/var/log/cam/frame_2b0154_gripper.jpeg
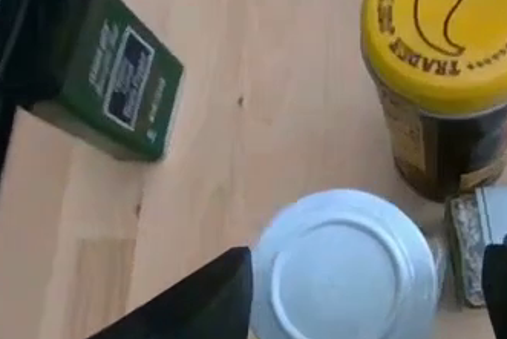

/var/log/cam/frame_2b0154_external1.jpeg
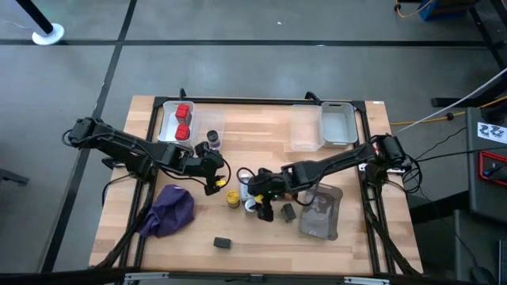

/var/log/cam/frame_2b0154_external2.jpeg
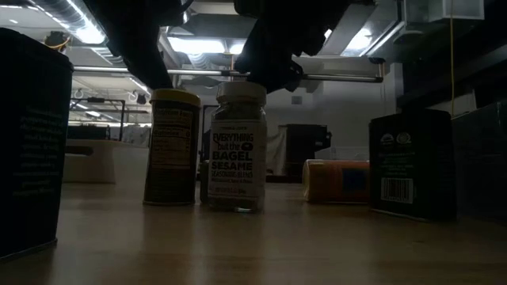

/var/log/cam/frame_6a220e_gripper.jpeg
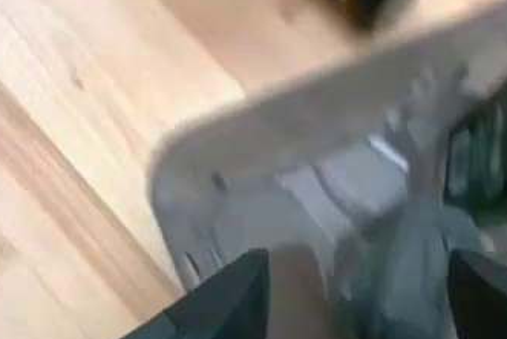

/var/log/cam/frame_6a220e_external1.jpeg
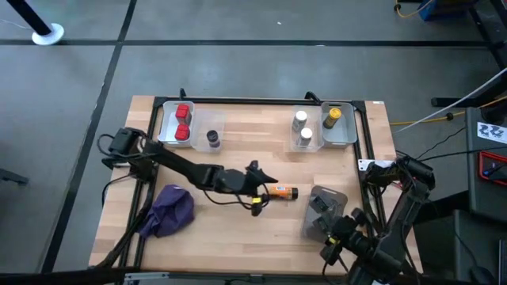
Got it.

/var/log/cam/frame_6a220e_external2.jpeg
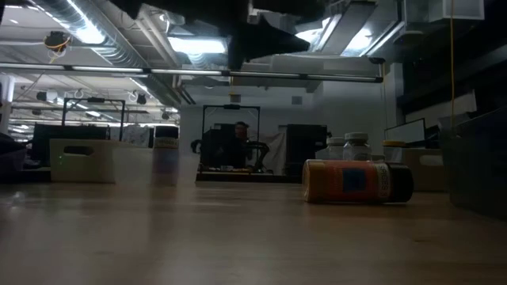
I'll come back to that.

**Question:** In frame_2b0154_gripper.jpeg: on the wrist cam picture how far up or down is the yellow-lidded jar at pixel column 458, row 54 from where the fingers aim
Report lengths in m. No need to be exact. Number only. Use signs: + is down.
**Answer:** -0.04

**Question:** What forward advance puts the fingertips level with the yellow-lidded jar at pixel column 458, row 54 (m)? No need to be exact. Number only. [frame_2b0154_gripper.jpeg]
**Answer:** 0.03

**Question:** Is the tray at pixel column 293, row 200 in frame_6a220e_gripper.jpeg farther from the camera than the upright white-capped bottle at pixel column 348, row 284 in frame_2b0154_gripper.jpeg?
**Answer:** Yes

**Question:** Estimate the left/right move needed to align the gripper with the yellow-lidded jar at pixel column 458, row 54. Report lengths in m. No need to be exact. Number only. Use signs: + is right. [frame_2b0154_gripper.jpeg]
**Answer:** +0.02

